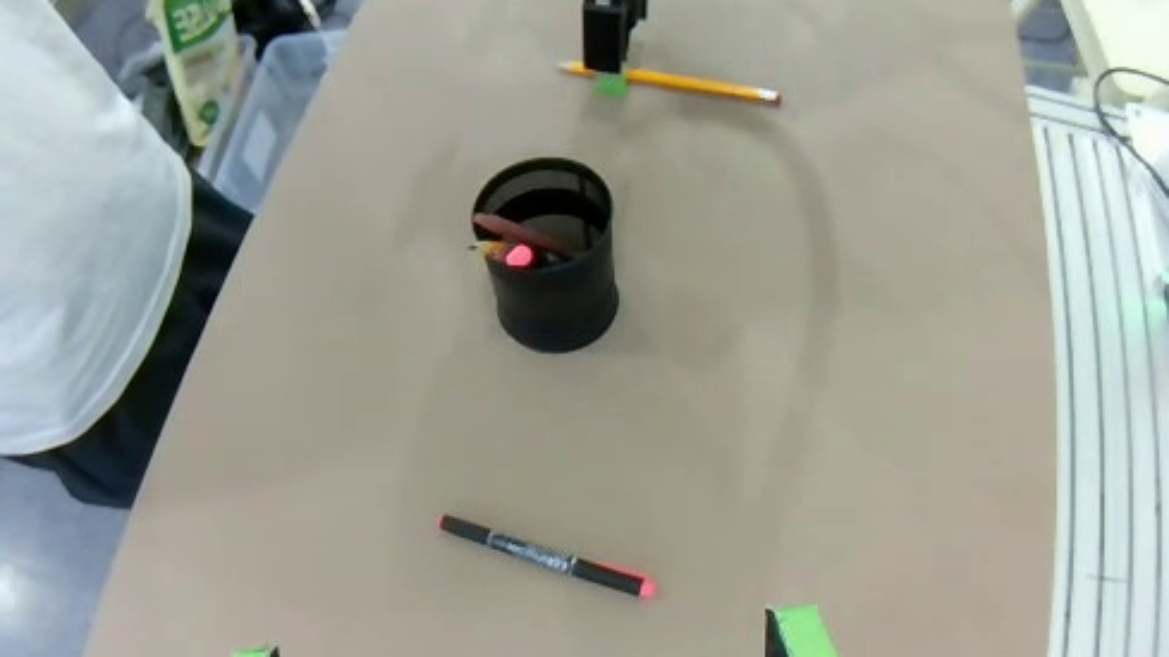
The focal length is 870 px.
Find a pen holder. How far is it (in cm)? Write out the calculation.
Position in the image: (555, 302)
Edge pixels: (532, 162), (576, 348)
Size in pixels = √((576 - 532)² + (348 - 162)²) = 191 px
True size ≈ 12.3 cm
Distance from the camera = focal length × true size / size in pixels = 870 × 12.3 / 191 = 56.0 cm
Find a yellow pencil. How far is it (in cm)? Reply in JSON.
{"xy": [684, 82], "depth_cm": 64.7}
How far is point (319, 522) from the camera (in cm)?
54.3
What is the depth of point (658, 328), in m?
0.569
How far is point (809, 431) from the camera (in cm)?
52.5
